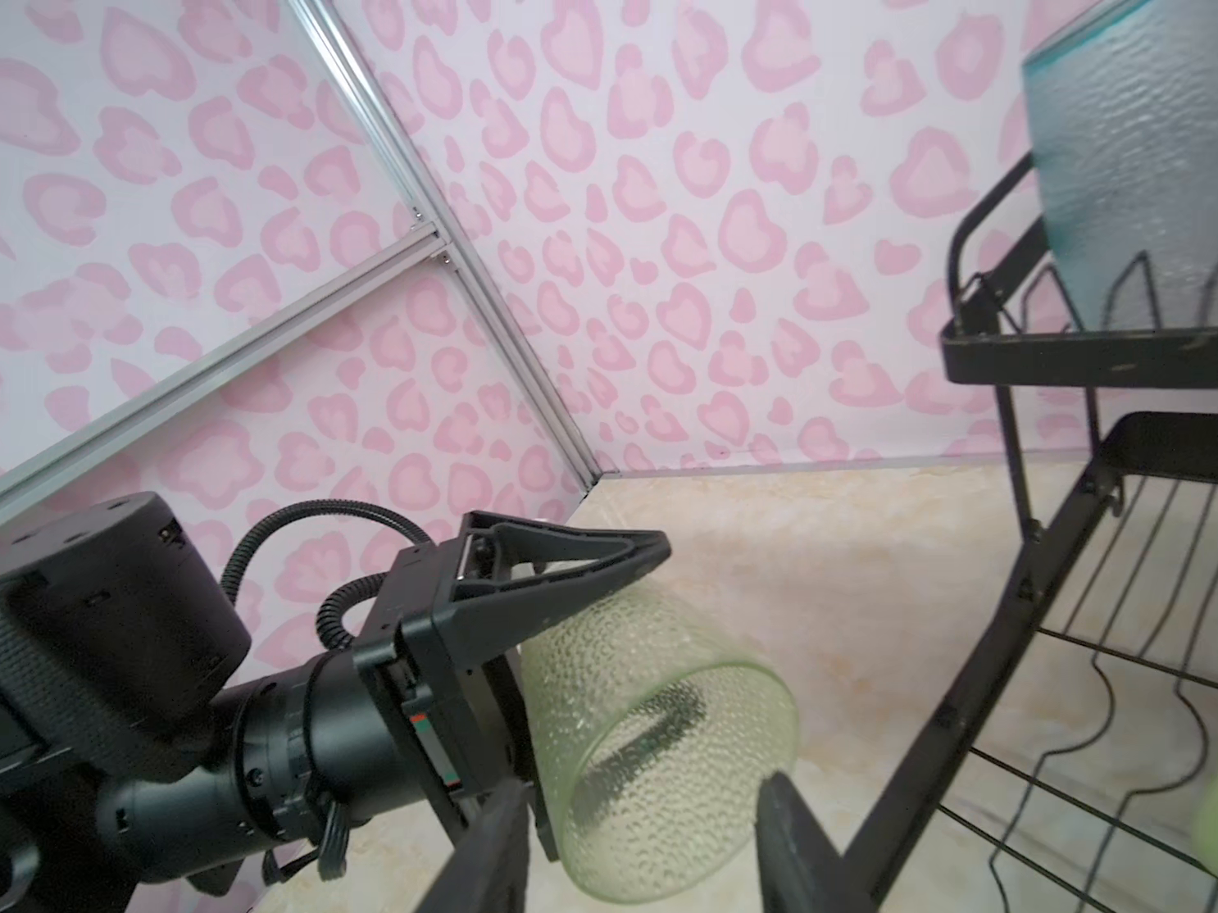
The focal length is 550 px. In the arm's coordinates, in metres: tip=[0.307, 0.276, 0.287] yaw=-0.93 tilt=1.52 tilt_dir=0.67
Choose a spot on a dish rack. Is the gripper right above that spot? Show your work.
Dish rack: at (1058, 766)
Where the gripper would land: below the picture
Offset right in the picture ~ 0.117 m
Offset up in the picture ~ 0.131 m
Picture right, in the arm's axes = (cos(yaw), sin(yaw)) = (cos(-0.93), sin(-0.93)) = (0.598, -0.802)
Picture up, in the arm's axes = (-sin(yaw), cos(yaw)) = (0.802, 0.598)
Move = offset right * picture right + offset up * picture up = 0.117 * (0.598, -0.802) + 0.131 * (0.802, 0.598) = (0.175, -0.015) m
Target = tip + move = (0.307, 0.276) + (0.175, -0.015) = (0.482, 0.261) m
Distance to move = sqrt(0.175**2 + (-0.015)**2) = 0.176 m
Lined up (within 0.02 m)? 0.176 >= 0.02, so no
